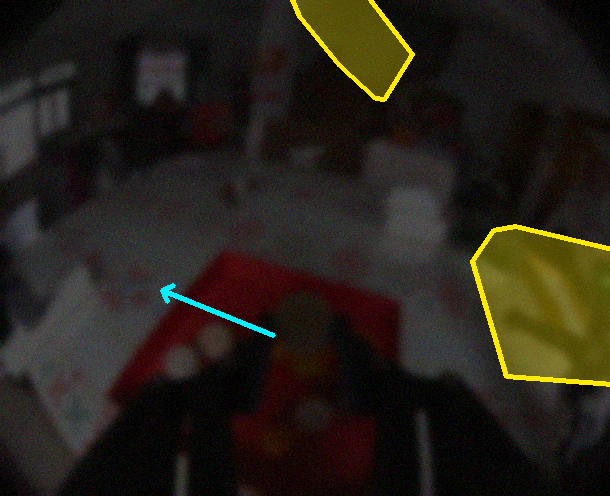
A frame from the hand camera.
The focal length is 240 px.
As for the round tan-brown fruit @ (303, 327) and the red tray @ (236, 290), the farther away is the red tray.
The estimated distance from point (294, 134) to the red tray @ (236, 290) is 3 ft.
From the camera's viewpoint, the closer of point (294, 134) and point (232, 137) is point (294, 134).
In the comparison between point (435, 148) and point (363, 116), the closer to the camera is point (435, 148).
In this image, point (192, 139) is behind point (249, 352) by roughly 7 ft.
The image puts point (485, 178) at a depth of 9 ft.
